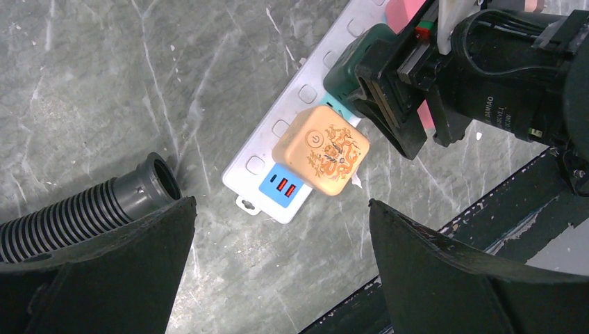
If you cut the photo vertically between the dark green plug at 340,81 and the white power strip at 248,170, would the white power strip at 248,170 be on the left-hand piece?
A: no B: yes
B

Sweeping the dark green plug at 340,81 away from the white power strip at 248,170 means moving it which way in the image, right or left?
A: right B: left
A

If the image were displayed upside down on a monitor, which of the white power strip at 248,170 or the dark green plug at 340,81 would a viewer see further down the screen?
A: the dark green plug B: the white power strip
A

If pixel rows were numbered from the bottom of the photo upward, which of the dark green plug at 340,81 or the white power strip at 248,170 would sit on a lower-numbered row?
A: the dark green plug B: the white power strip
B

